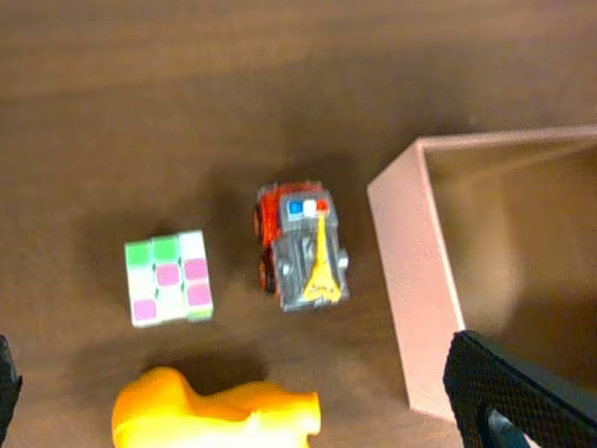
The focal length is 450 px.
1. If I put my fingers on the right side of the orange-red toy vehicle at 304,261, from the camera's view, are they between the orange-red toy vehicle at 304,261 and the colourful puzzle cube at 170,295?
No
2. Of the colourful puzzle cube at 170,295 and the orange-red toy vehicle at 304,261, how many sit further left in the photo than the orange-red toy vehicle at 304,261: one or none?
One
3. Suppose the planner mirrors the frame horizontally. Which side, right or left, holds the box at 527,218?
Left
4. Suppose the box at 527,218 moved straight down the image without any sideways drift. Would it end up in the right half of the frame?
Yes
